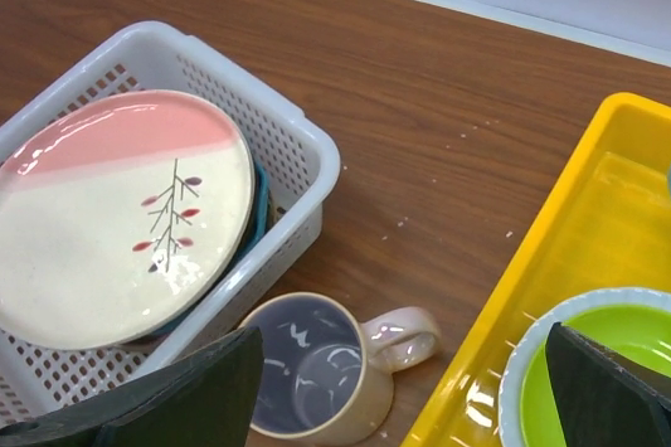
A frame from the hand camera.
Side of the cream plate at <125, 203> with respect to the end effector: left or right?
left
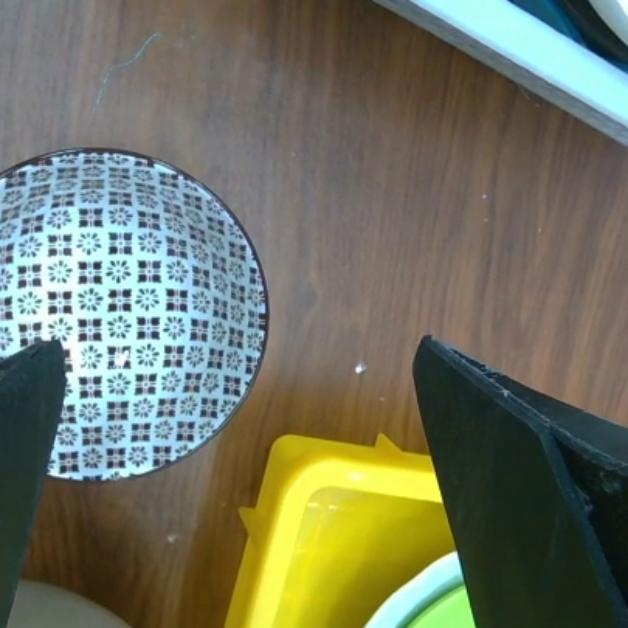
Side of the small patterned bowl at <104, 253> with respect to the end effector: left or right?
left
